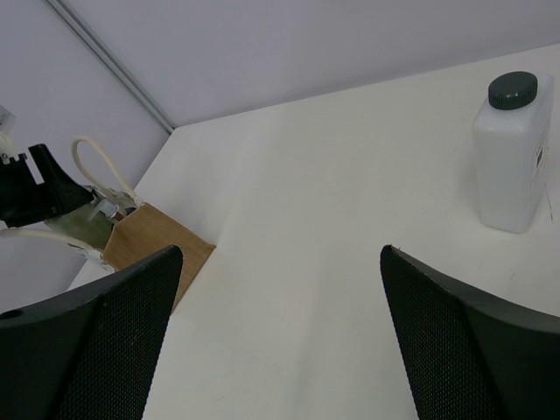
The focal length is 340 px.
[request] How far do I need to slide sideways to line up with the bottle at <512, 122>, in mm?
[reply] right by 190 millimetres
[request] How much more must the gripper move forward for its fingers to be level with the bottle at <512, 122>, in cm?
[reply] approximately 15.3 centimetres
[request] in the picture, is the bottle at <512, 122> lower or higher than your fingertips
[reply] higher
